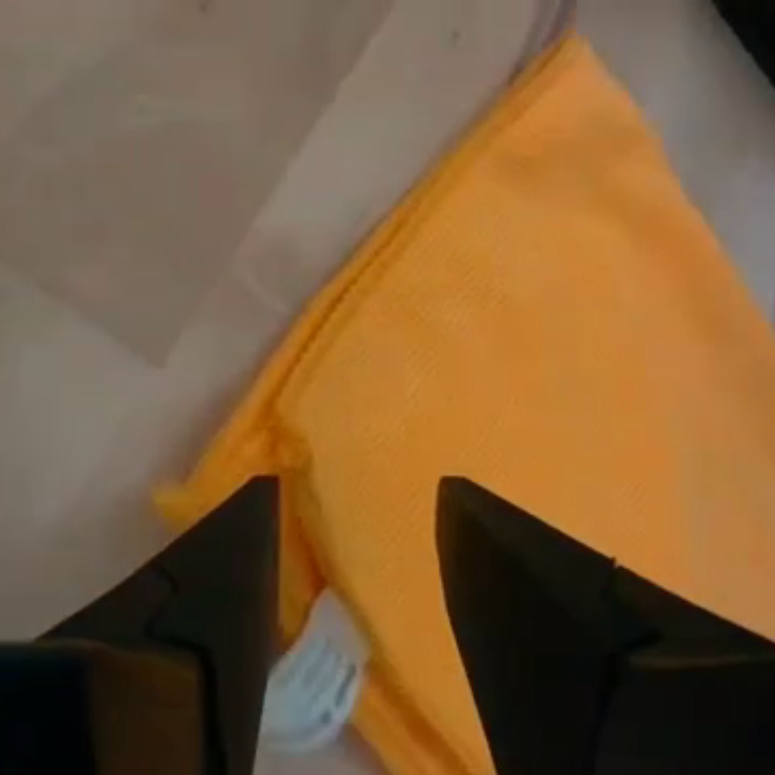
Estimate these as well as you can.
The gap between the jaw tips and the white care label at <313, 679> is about 4 cm.
